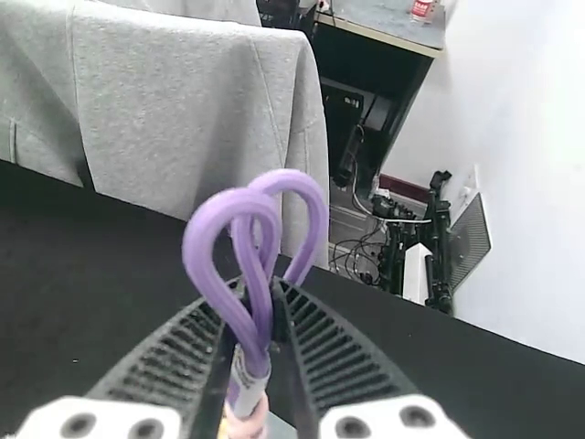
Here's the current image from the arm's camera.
Query: how far between point x=577, y=324 and point x=530, y=253
(in centimeters) Leave out the unit.
Result: 25.3
Query: Point x=530, y=253 — depth, in centimeters? Leave out the unit.
Result: 100.0
Query: the depth at point x=143, y=242, in centimeters? Leave out the unit.
Result: 53.6
Query: Straight-line distance, point x=545, y=178 to point x=396, y=97, in centimeters? Leave out the unit.
Result: 93.0
